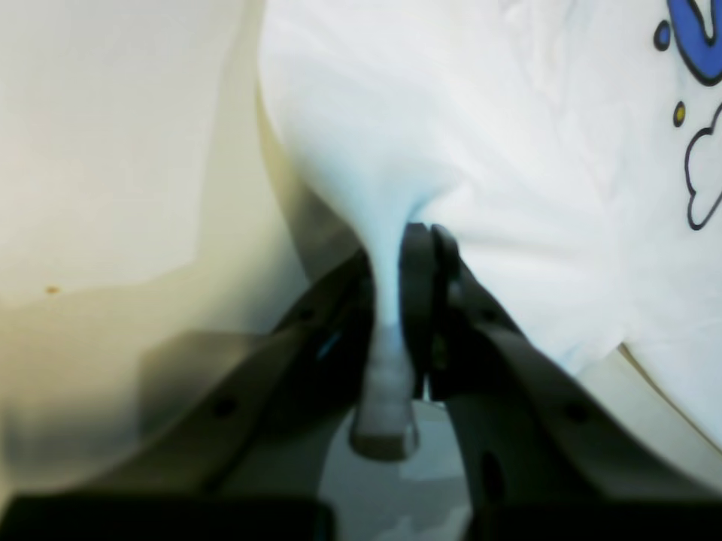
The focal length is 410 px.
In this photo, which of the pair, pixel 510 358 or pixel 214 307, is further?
pixel 214 307

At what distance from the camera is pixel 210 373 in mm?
121

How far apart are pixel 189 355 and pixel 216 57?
80 mm

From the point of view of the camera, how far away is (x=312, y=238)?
12.4cm

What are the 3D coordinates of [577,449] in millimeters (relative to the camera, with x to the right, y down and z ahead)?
(30, 25, 53)

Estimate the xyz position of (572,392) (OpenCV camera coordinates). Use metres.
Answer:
(0.035, 0.020, 0.064)

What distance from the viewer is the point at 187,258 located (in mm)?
115

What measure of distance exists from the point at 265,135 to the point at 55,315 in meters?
0.069

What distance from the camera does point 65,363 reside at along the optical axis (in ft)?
0.368

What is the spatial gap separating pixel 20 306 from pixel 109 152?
0.043 metres

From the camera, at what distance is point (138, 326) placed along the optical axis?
115mm

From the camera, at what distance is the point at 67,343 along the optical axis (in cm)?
11.2

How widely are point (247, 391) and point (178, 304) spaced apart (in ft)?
0.189

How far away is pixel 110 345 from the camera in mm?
114

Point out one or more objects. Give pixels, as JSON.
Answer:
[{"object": "t-shirt", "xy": [523, 151]}]

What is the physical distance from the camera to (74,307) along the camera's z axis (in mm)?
111

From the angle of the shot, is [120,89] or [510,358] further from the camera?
[120,89]

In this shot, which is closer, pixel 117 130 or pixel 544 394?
pixel 544 394
